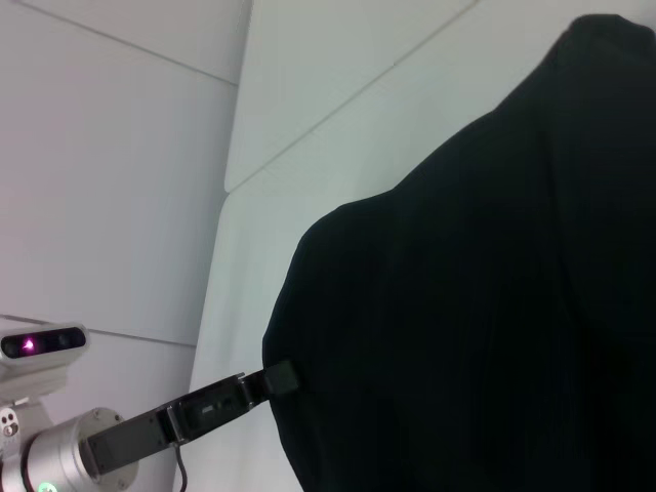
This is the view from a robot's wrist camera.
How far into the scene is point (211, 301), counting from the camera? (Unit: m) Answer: 0.793 meters.
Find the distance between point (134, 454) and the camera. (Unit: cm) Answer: 36.9 centimeters.
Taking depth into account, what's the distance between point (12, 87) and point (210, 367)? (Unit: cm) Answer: 43.0 centimeters.
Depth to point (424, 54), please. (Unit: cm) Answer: 47.0 centimeters.
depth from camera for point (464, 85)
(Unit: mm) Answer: 414 millimeters.
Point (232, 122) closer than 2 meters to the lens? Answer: Yes.
